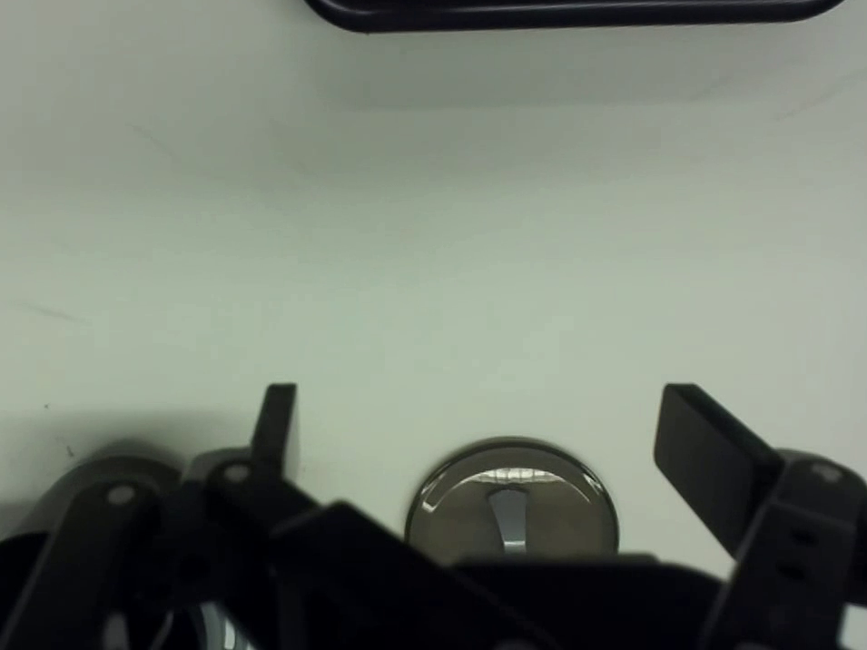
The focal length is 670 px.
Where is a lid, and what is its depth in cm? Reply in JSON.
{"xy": [512, 501], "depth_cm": 35.4}
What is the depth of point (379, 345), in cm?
34.4
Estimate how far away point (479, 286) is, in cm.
33.3
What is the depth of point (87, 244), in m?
0.341
